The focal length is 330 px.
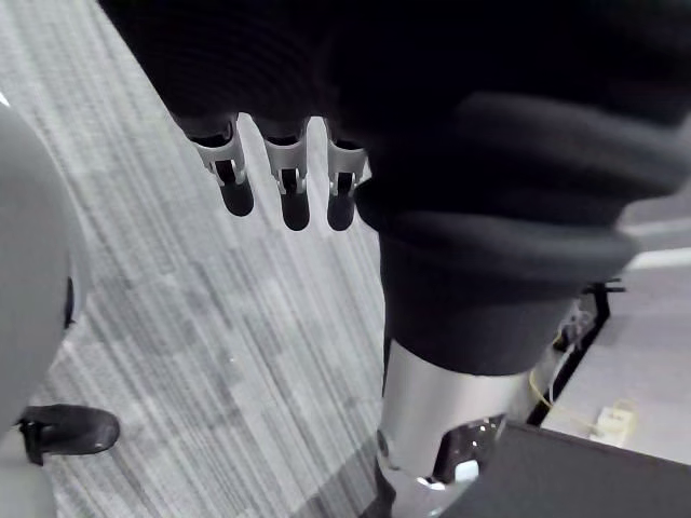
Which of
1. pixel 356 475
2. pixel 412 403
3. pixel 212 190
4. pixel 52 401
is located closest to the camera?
pixel 412 403

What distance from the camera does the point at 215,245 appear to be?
2.018ft

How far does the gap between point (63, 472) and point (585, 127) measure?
70.0 centimetres

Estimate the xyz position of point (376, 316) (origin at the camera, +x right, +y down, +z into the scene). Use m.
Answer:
(0.056, 0.123, 0.836)

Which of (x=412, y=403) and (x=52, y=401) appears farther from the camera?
(x=52, y=401)

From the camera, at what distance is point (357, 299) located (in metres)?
0.809

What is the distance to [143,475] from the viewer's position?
20.63 inches

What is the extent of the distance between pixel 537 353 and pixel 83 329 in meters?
0.626

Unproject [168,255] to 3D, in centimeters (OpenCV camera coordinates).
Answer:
(-32.4, -2.4, 56.7)

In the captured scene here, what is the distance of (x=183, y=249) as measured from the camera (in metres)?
0.581

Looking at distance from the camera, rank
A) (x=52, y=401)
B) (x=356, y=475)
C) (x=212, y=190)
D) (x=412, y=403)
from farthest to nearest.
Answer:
1. (x=356, y=475)
2. (x=212, y=190)
3. (x=52, y=401)
4. (x=412, y=403)

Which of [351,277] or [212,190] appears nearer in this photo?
[212,190]

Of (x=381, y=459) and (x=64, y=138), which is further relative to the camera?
(x=64, y=138)

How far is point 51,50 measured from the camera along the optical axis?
48.6cm

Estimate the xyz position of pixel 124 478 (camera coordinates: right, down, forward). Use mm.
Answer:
(-364, 332, 509)

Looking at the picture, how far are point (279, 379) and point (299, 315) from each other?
137 mm

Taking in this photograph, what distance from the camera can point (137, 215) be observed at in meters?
0.544

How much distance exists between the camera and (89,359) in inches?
19.47

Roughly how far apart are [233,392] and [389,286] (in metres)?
0.646

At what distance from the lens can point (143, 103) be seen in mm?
558

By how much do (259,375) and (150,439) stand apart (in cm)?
20.0

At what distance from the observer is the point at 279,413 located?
670 millimetres

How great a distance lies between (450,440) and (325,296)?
69.6 cm
